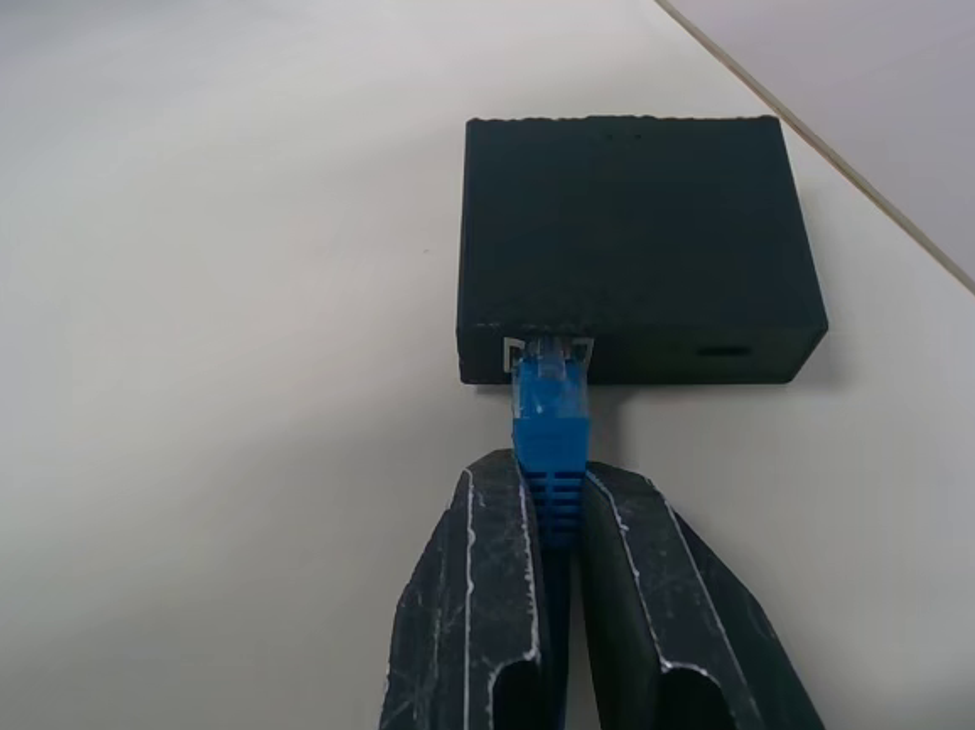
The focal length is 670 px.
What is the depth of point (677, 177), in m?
0.11
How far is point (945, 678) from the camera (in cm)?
8.9
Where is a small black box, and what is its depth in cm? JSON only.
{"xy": [648, 236], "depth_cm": 10.1}
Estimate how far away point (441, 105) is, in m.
0.15
